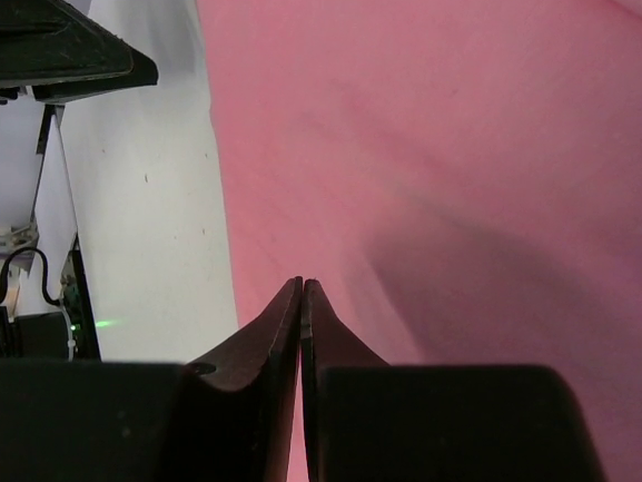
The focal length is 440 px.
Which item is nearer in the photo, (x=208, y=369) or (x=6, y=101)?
(x=208, y=369)

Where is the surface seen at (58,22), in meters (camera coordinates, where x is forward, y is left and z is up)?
(0.213, 0.130, 0.108)

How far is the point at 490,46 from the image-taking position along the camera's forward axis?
12.9 cm

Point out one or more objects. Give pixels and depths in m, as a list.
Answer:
- pink t-shirt [466,167]: 0.136 m

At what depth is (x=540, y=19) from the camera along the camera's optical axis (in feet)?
0.39

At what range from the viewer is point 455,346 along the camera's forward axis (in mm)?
140

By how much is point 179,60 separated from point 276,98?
0.408ft

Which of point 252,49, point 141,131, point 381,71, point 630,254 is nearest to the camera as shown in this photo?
point 630,254

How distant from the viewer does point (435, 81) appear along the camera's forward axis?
0.470 feet

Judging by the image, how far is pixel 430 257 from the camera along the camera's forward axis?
14.7 centimetres

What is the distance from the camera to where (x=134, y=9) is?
0.36 m

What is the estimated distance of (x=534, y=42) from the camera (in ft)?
0.39

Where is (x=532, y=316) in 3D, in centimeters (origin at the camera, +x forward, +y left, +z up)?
(12.2, -6.0, -2.1)

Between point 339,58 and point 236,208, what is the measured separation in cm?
10.1

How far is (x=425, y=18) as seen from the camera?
145 millimetres

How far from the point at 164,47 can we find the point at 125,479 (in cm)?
33.8

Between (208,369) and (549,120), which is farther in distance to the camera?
(549,120)
